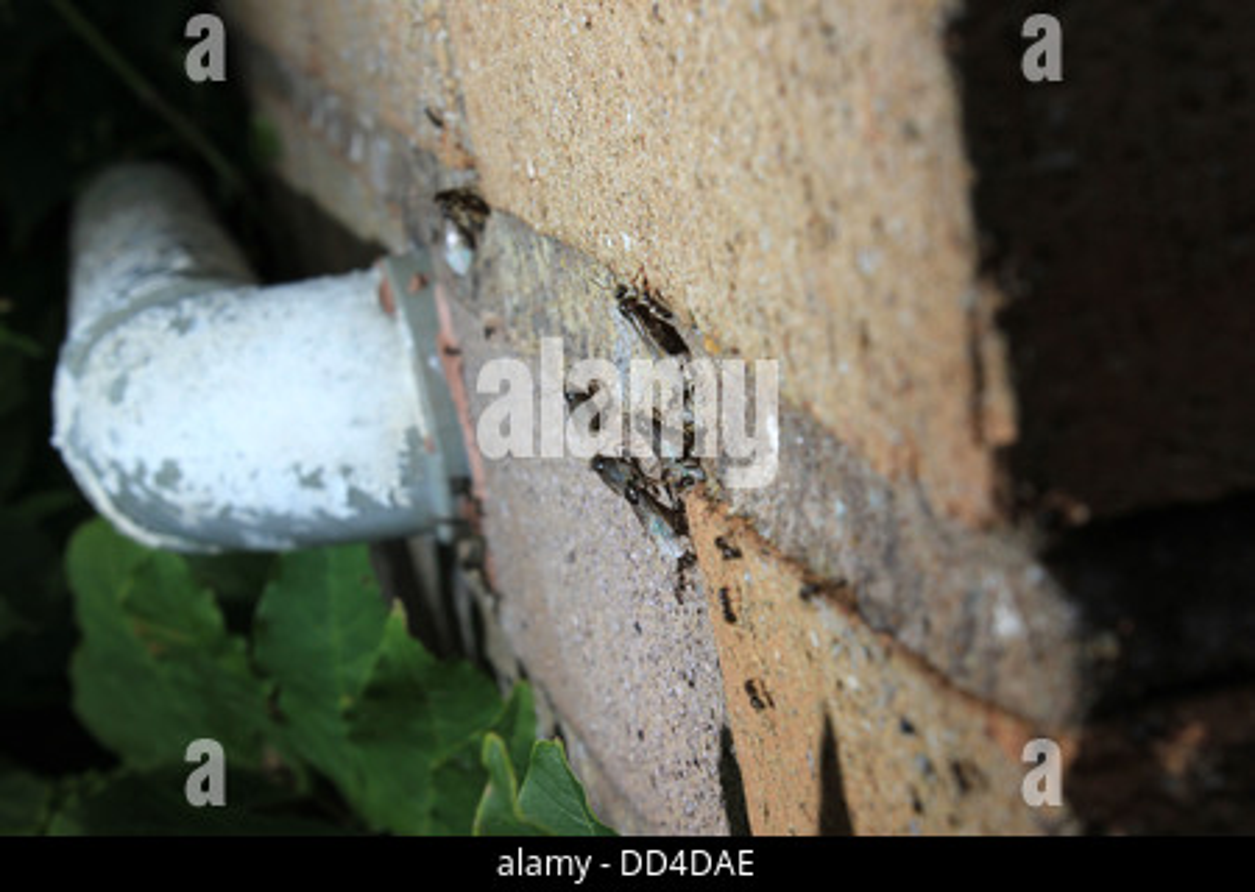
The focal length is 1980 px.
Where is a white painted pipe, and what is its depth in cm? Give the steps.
Pixel: (244, 386)
Opposite edges: (73, 288), (455, 511)
Apparent size = sqrt((455 - 73)^2 + (511 - 288)^2) = 442 px
True size: about 5.0 cm
Distance from the camera = focal length * true size / apparent size = 1980 * 5.0 / 442 = 22.4 cm
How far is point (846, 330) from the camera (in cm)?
14.0
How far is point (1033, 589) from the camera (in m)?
0.134
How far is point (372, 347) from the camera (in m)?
0.221
